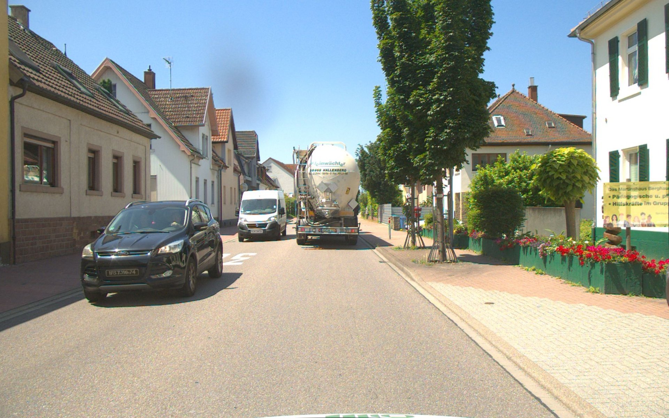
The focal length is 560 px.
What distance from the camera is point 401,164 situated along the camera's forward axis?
1881 cm

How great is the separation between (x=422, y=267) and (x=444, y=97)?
3.84m

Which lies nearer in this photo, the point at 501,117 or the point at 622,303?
the point at 622,303

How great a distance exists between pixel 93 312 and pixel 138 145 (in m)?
16.9

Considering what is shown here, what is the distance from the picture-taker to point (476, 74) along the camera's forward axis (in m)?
13.8

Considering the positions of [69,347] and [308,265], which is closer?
[69,347]

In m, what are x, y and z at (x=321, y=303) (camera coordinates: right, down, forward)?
(-0.29, 1.47, 8.89)

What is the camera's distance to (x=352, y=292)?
33.4 feet

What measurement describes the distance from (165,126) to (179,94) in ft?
17.9

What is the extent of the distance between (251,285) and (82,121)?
1104cm

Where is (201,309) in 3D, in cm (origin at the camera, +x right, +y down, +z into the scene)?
(-211, 150, 855)

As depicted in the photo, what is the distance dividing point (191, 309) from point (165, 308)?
18.9 inches

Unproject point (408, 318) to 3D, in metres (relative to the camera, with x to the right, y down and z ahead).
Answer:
(0.95, 1.48, 7.73)

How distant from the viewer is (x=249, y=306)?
8612 millimetres

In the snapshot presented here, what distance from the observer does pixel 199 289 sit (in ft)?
33.4

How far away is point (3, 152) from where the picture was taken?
14056mm

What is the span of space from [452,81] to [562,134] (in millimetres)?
33192

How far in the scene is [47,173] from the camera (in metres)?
17.2

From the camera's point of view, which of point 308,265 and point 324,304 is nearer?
point 324,304

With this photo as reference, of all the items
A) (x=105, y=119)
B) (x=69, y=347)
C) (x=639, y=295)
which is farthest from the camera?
(x=105, y=119)

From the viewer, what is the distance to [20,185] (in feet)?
48.6

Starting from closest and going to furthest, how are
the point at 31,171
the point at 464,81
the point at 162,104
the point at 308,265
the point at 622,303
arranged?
the point at 622,303
the point at 464,81
the point at 308,265
the point at 31,171
the point at 162,104

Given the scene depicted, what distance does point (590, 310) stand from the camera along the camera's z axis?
7.84 meters
